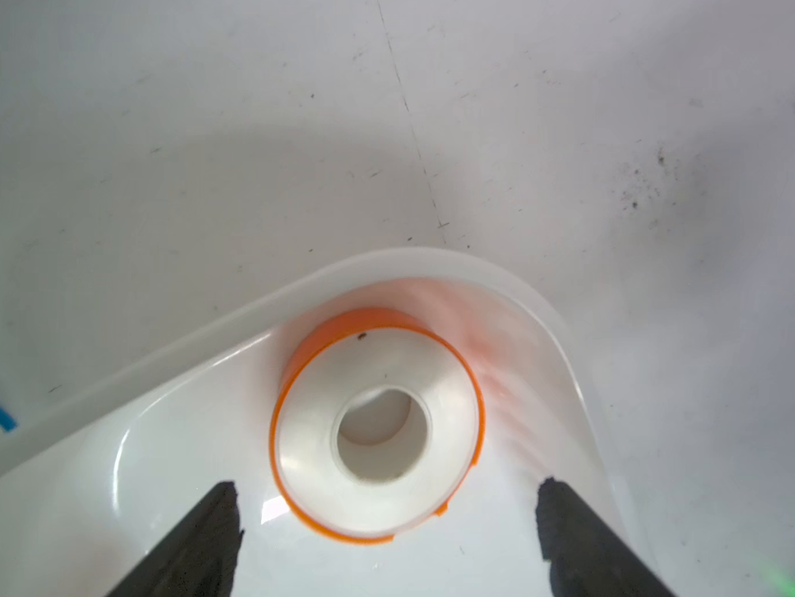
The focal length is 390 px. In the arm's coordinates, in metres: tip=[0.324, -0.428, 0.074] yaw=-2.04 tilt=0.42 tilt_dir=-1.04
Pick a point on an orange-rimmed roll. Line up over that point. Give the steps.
Orange-rimmed roll: pixel (382, 482)
Where the gripper would land: (367, 400)
Offset right in the image ≈ 0.001 m
Offset up in the image ≈ -0.015 m
Image right, in the arm's axes = (cos(yaw), sin(yaw)) = (cos(-2.04), sin(-2.04)) = (-0.452, -0.892)
Image up, in the arm's axes = (-sin(yaw), cos(yaw)) = (0.892, -0.452)
Move = offset right × image right + offset up × image up = 0.001 × (-0.452, -0.892) + (-0.015) × (0.892, -0.452) = (-0.014, 0.006) m
Target = tip + move = (0.324, -0.428) + (-0.014, 0.006) = (0.310, -0.422) m
Distance to move = √((-0.014)² + 0.006²) = 0.015 m
Lined up before moving (within 0.02 m)? 0.015 < 0.02, so yes
